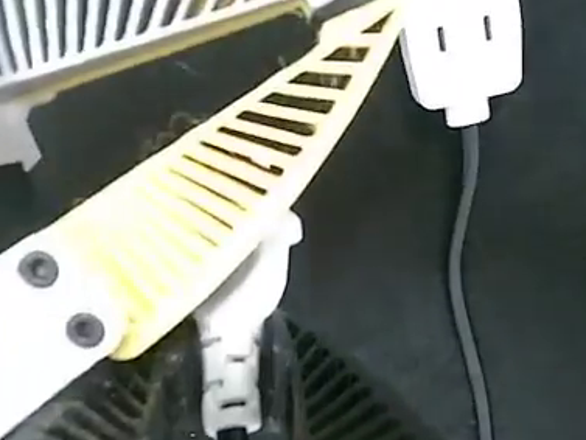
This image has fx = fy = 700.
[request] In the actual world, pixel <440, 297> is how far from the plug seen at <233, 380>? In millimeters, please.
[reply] roughly 128 mm
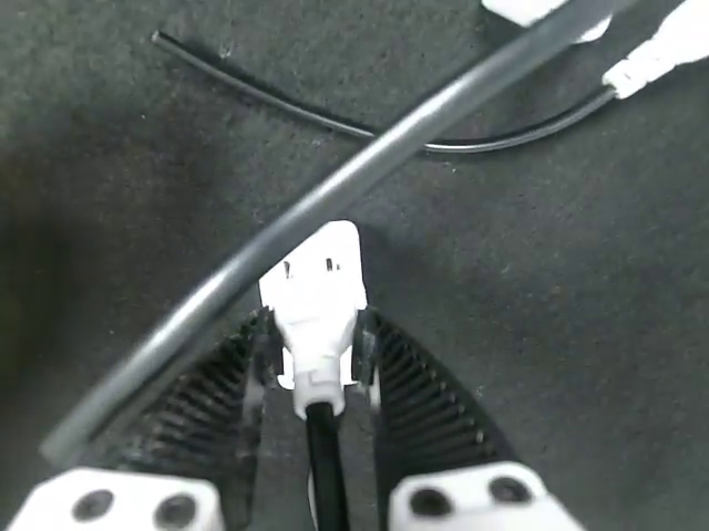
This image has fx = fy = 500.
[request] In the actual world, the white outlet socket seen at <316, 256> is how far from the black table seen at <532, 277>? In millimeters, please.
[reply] roughly 75 mm
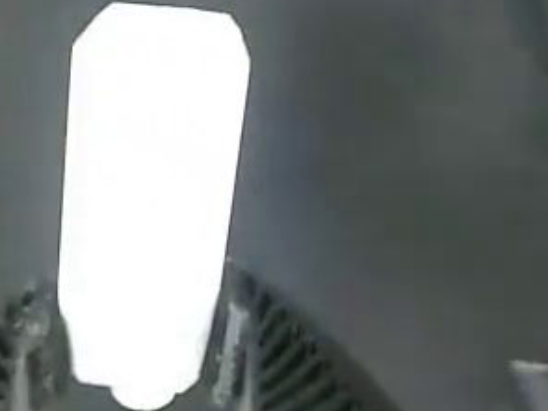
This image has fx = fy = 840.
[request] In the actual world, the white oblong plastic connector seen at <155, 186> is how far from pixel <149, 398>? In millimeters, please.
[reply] roughly 34 mm
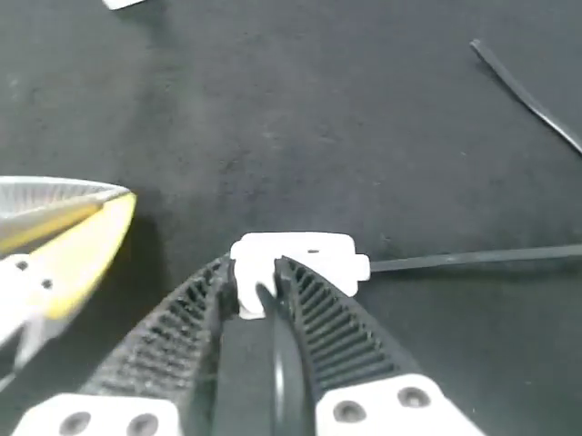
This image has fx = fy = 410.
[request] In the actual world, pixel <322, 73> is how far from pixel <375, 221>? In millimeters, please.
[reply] roughly 83 mm
